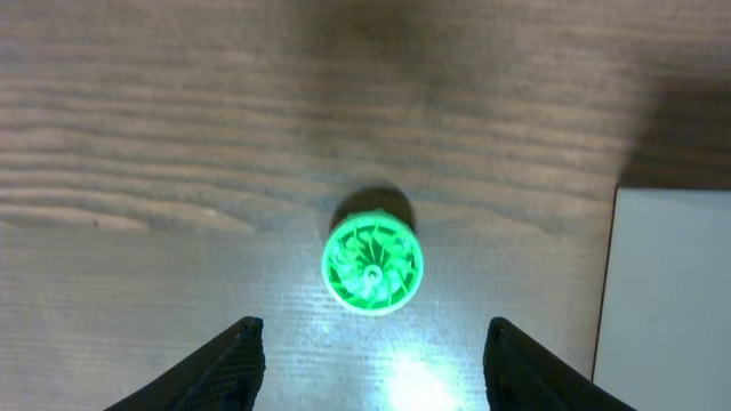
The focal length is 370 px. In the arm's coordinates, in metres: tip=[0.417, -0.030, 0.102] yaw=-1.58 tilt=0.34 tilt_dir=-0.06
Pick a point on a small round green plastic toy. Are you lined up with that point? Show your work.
Small round green plastic toy: at (371, 256)
Spot straight below the gripper: (364, 254)
Offset right in the picture ~ 0.004 m
Offset up in the picture ~ -0.001 m
Picture right, in the arm's axes = (cos(yaw), sin(yaw)) = (cos(-1.58), sin(-1.58)) = (-0.009, -1.000)
Picture up, in the arm's axes = (-sin(yaw), cos(yaw)) = (1.000, -0.009)
Move = offset right * picture right + offset up * picture up = 0.004 * (-0.009, -1.000) + (-0.001) * (1.000, -0.009) = (-0.001, -0.004) m
New position = tip + move = (0.417, -0.030) + (-0.001, -0.004) = (0.416, -0.034) m
Distance to move = sqrt((-0.001)**2 + (-0.004)**2) = 0.004 m
Lined up (within 0.02 m)? 0.004 < 0.02, so yes
